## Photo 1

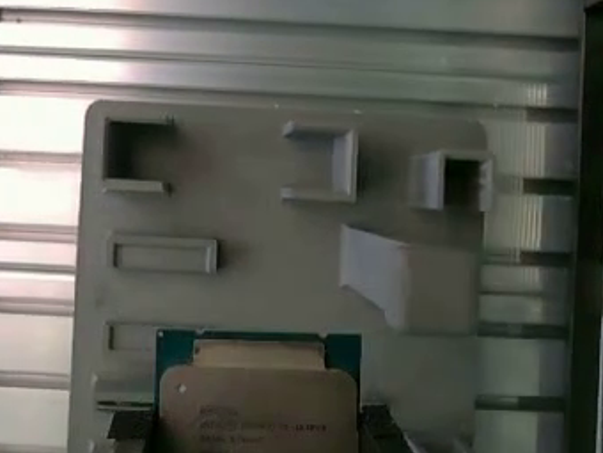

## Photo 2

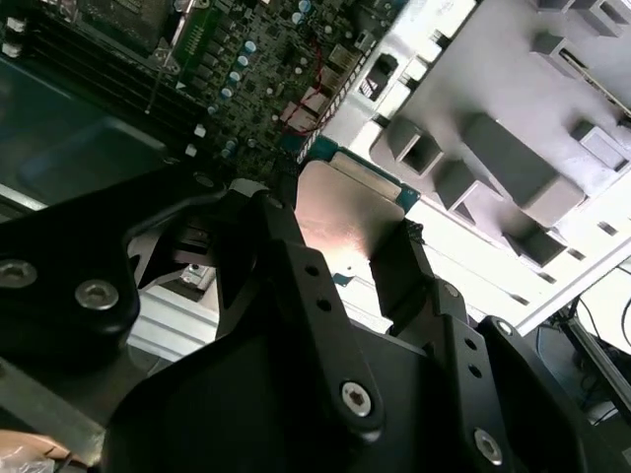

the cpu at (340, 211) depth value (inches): 6
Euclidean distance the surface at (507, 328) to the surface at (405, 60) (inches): 5
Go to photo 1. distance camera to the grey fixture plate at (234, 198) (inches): 15
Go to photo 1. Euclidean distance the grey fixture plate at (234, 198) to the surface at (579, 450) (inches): 9
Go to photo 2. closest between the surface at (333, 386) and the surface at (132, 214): surface at (333, 386)
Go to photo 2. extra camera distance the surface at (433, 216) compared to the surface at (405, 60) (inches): 9
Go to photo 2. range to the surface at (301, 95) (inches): 13
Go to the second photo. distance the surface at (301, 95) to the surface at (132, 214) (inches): 10
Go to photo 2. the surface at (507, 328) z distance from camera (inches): 4
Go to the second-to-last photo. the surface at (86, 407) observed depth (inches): 15
